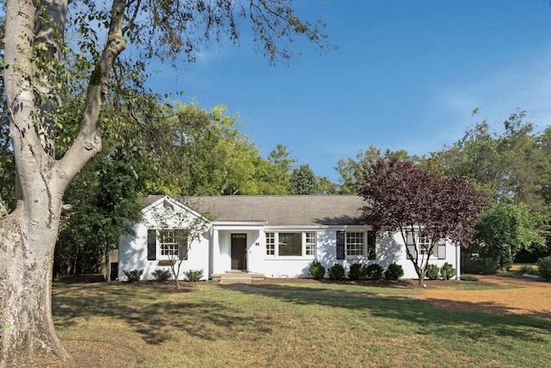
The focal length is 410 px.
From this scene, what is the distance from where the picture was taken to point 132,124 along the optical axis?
29.8 feet

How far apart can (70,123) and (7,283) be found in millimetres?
2673

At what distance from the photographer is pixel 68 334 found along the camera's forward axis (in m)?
8.32

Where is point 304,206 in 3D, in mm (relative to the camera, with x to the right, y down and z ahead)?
(1703, 1322, 24000)

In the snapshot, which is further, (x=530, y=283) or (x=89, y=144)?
(x=530, y=283)

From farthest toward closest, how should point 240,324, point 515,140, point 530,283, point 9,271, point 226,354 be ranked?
point 515,140
point 530,283
point 240,324
point 226,354
point 9,271

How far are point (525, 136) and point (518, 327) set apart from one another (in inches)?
1644

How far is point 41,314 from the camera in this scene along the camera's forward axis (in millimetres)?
6176

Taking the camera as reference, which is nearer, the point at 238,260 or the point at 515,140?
the point at 238,260

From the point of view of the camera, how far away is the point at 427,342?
310 inches

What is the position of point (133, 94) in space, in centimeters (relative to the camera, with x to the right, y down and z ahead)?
(-312, -196, 889)

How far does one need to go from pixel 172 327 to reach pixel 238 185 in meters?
29.8

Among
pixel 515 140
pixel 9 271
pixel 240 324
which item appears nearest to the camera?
pixel 9 271

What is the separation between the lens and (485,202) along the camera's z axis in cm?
1864

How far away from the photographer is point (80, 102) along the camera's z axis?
9.10 metres

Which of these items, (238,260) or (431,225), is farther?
(238,260)

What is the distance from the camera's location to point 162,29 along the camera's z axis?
8.77 m

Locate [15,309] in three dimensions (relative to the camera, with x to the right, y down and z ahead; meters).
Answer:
(-3.78, 1.82, 5.89)

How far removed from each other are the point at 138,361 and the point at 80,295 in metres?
9.29

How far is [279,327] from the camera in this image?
29.9ft

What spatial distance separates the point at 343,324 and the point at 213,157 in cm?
2792

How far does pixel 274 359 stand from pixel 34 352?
367 cm

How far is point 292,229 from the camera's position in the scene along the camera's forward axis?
21.3 m
